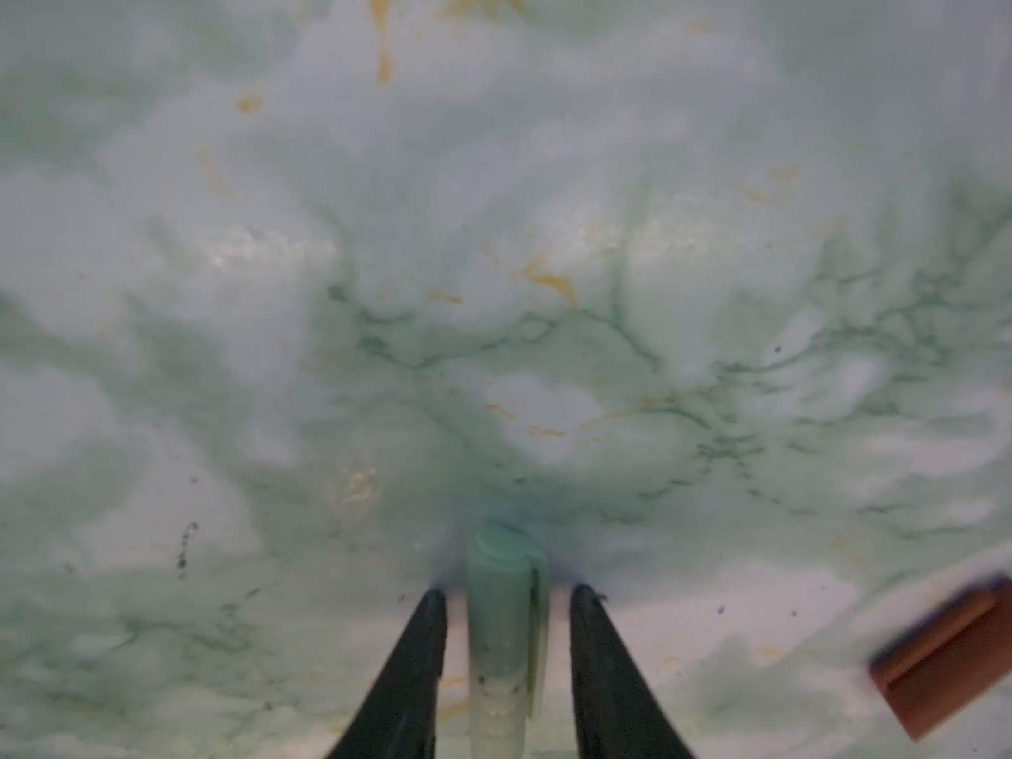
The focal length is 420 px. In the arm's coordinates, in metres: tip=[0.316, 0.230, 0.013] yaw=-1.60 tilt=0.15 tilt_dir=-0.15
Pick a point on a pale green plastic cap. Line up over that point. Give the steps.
Pale green plastic cap: pixel (501, 592)
Going straight down, the gripper lands at: (501, 602)
Gap right in the image ≈ 0.001 m
Gap up in the image ≈ 0.010 m
Image right, in the arm's axes = (cos(yaw), sin(yaw)) = (cos(-1.60), sin(-1.60)) = (-0.029, -1.000)
Image up, in the arm's axes = (-sin(yaw), cos(yaw)) = (1.000, -0.029)
Move = gap right * image right + gap up * image up = 0.001 * (-0.029, -1.000) + 0.010 * (1.000, -0.029) = (0.010, -0.001) m
New position = tip + move = (0.316, 0.230) + (0.010, -0.001) = (0.326, 0.229) m
Distance to move = sqrt(0.010^2 + (-0.001)^2) = 0.010 m
Already lined up (within 0.02 m)? 0.010 < 0.02, so yes
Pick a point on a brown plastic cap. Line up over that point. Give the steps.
Brown plastic cap: pixel (974, 651)
Going straight down, the gripper lands at: (501, 602)
Gap right in the image ≈ 0.108 m
Gap up in the image ≈ -0.011 m
Image right, in the arm's axes = (cos(yaw), sin(yaw)) = (cos(-1.60), sin(-1.60)) = (-0.029, -1.000)
Image up, in the arm's axes = (-sin(yaw), cos(yaw)) = (1.000, -0.029)
Move = gap right * image right + gap up * image up = 0.108 * (-0.029, -1.000) + (-0.011) * (1.000, -0.029) = (-0.014, -0.108) m
New position = tip + move = (0.316, 0.230) + (-0.014, -0.108) = (0.302, 0.122) m
Distance to move = sqrt((-0.014)^2 + (-0.108)^2) = 0.109 m
Already lined up (within 0.02 m)? 0.109 >= 0.02, so no
